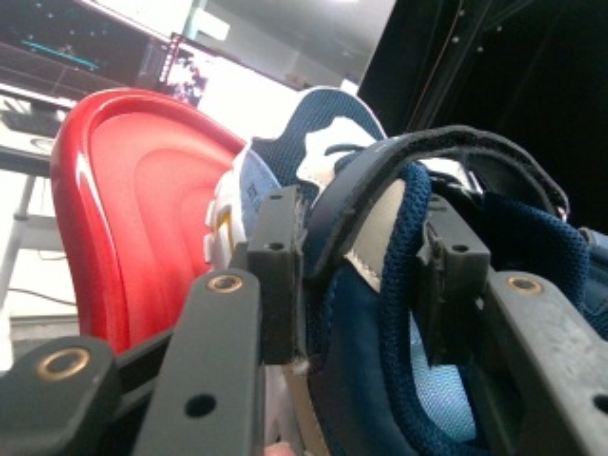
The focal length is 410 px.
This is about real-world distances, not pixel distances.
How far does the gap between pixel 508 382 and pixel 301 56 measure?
2452 millimetres

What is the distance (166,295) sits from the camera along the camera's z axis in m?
0.20

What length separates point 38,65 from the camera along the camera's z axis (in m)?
1.30

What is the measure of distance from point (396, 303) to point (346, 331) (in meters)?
0.01

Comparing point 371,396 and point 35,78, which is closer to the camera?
point 371,396

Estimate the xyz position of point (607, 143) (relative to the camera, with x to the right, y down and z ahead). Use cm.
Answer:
(86.6, -24.1, 112.4)

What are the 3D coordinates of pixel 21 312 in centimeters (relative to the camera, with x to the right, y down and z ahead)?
(-107.2, 32.3, 161.7)

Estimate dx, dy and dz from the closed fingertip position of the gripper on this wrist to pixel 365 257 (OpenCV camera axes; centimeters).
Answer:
(0.3, 1.1, -1.8)

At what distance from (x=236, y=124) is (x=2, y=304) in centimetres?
111.6

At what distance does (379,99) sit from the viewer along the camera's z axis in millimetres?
1477

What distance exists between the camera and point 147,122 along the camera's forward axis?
0.24 meters

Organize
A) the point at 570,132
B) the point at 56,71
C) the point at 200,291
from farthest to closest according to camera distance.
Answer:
the point at 56,71
the point at 570,132
the point at 200,291

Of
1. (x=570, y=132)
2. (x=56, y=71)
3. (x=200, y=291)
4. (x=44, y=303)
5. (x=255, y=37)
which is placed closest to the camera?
(x=200, y=291)

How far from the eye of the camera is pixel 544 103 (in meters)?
1.26

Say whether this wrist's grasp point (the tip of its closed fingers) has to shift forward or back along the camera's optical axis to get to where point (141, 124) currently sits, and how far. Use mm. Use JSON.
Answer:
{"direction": "forward", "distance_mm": 131}

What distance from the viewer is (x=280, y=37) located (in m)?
2.22

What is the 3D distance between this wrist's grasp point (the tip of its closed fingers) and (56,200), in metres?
0.15

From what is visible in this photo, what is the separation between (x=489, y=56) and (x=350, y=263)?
1.58 meters

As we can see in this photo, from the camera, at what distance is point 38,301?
1.71 meters

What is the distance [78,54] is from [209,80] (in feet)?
1.55

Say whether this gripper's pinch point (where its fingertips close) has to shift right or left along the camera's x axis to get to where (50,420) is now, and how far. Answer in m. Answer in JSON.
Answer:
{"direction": "left", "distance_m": 0.040}

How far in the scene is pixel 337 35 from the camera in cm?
228.1

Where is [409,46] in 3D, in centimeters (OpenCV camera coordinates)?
(37.6, -64.4, 144.1)

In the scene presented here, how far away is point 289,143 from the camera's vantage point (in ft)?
0.53

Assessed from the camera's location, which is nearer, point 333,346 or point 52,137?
point 333,346

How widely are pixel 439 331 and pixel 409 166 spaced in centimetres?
3.7

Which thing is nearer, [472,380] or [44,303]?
[472,380]
